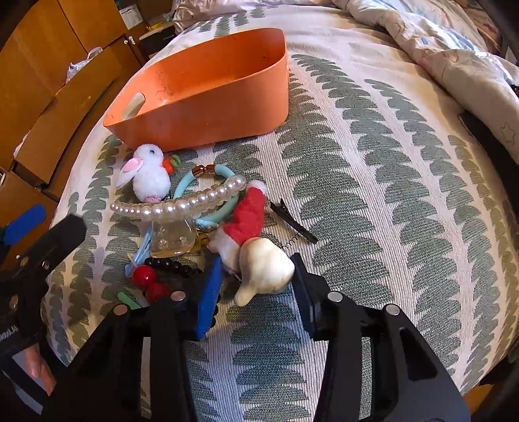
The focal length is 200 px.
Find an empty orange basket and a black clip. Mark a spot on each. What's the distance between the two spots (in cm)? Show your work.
Empty orange basket: at (207, 107), depth ≈ 13.2 cm
Black clip: at (294, 226), depth ≈ 12.7 cm
Offset in the image plane ≈ 10.5 cm
Depth offset = 13.2 - 12.7 = 0.5 cm
Distance = √(offset in the image plane² + depth offset²) = √(10.5² + 0.5²) = 10.5 cm
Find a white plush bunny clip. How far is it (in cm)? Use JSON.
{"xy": [147, 175], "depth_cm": 15.1}
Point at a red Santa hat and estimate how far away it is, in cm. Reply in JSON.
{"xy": [249, 215], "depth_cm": 12.5}
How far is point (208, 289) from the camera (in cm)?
8.1
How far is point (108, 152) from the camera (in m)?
0.224
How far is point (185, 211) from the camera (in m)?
0.123
